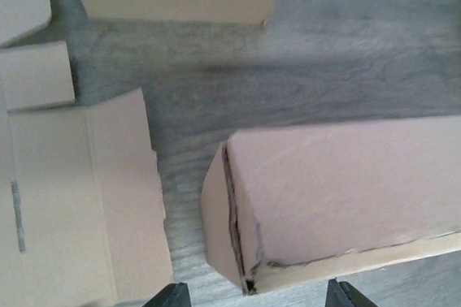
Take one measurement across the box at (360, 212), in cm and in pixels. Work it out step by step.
Physical size ≈ 6.0 cm
Edge pixels: (354, 122), (364, 269)
Apparent size = √((364 − 354)² + (269 − 122)²) = 147 px
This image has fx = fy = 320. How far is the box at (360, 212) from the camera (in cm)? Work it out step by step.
Distance from the camera = focal length × physical size ÷ apparent size = 320 × 6.0 ÷ 147 = 13.1 cm
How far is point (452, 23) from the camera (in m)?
0.416
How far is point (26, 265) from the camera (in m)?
0.257
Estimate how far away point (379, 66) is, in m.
0.377
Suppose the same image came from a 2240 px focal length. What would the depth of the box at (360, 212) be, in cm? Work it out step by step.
Distance from the camera = focal length × physical size ÷ apparent size = 2240 × 6.0 ÷ 147 = 91.4 cm
